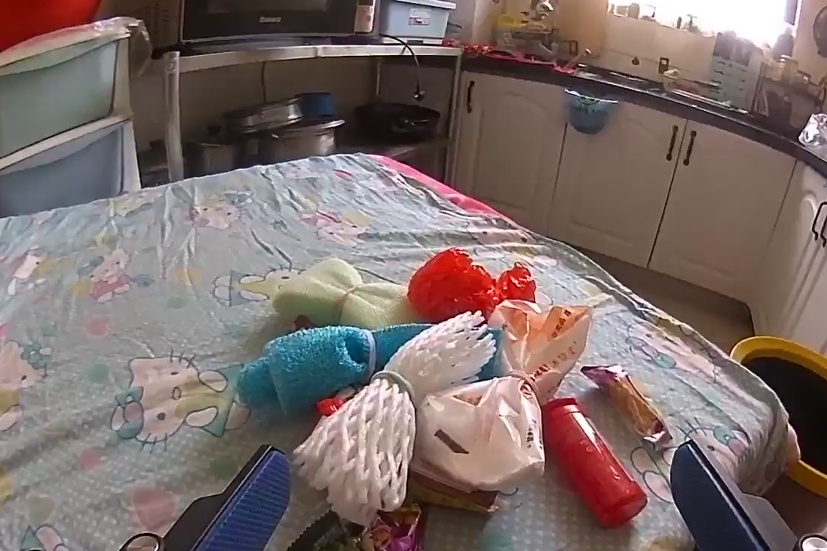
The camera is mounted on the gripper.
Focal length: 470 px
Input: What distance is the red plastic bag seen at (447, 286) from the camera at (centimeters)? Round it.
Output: 34
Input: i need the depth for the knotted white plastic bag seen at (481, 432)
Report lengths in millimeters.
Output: 227
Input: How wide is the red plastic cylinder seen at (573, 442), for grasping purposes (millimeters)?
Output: 31
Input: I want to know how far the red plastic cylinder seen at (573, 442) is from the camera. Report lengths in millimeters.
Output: 274
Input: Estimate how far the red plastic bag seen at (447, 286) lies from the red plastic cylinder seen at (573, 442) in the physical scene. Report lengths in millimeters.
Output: 147
